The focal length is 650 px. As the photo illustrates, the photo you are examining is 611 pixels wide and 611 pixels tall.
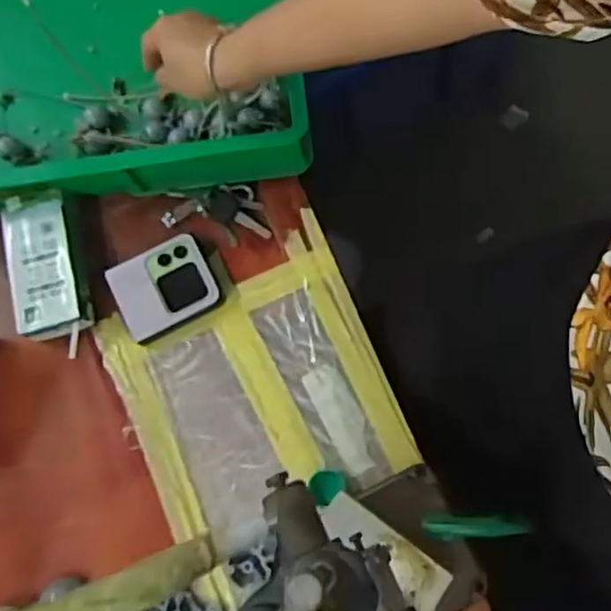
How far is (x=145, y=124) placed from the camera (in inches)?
26.84

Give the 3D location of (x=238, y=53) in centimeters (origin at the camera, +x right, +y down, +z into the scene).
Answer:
(-4.7, -18.2, 47.3)

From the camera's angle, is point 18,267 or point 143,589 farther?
point 18,267

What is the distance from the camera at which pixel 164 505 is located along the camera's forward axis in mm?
601

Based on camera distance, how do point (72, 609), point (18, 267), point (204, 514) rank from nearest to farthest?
point (72, 609) → point (204, 514) → point (18, 267)

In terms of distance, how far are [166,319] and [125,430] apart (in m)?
0.106

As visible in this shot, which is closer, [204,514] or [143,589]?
[143,589]

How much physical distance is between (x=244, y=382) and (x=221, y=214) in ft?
0.549

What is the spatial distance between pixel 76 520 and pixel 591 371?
1.488ft

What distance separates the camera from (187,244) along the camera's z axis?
0.644 meters

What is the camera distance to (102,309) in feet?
2.196

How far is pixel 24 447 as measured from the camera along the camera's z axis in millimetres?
640

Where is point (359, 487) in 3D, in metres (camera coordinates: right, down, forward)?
(0.048, 0.156, 0.571)

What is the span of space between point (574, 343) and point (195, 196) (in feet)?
1.271

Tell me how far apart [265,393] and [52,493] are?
0.204m

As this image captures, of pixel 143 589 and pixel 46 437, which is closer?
pixel 143 589

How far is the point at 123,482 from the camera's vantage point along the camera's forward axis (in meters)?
0.613

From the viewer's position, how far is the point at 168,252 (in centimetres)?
64.2

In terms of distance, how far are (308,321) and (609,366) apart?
0.284m

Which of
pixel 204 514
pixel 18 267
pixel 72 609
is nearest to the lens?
pixel 72 609

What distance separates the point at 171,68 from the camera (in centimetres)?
54.4

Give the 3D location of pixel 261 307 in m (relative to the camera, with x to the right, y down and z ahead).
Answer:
(-0.040, 0.001, 0.633)

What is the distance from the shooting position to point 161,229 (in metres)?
0.676
